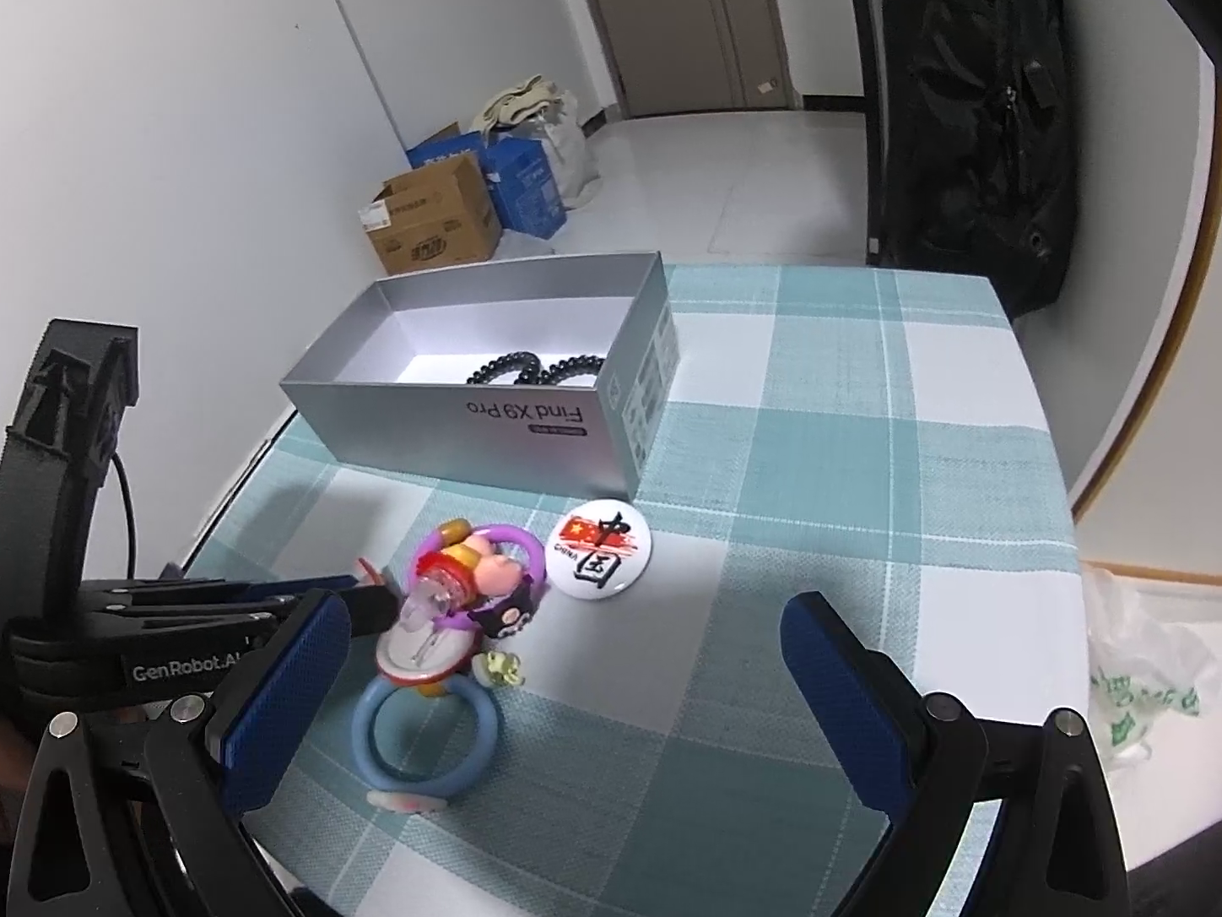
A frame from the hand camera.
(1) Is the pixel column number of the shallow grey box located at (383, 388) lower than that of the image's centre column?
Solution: yes
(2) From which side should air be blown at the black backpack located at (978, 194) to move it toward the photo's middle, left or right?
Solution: right
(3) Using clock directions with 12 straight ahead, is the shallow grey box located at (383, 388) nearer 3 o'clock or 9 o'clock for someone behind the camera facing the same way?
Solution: 9 o'clock
